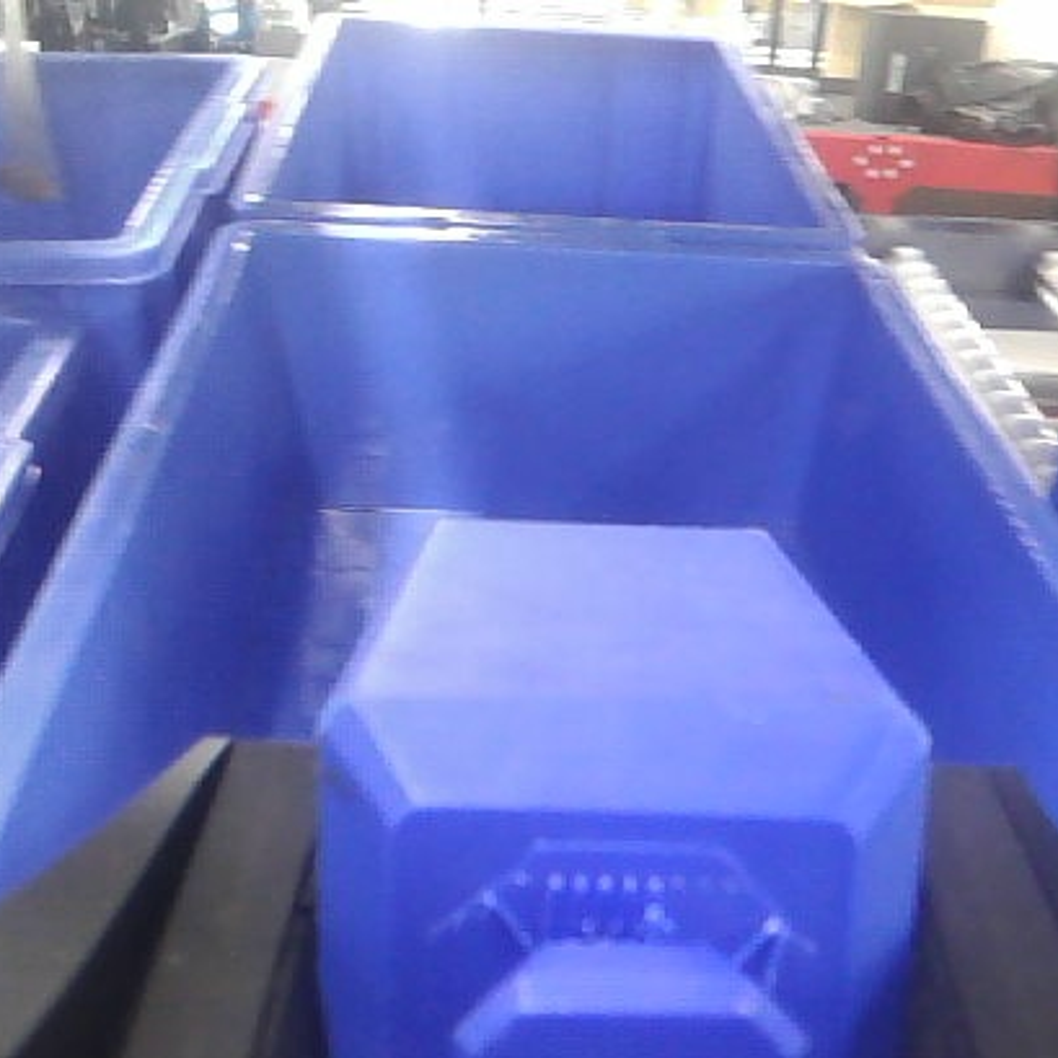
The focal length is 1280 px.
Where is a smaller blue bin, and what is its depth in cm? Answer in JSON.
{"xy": [490, 128], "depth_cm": 105.4}
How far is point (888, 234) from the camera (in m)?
1.135
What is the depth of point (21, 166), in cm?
80.6
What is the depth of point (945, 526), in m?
0.537
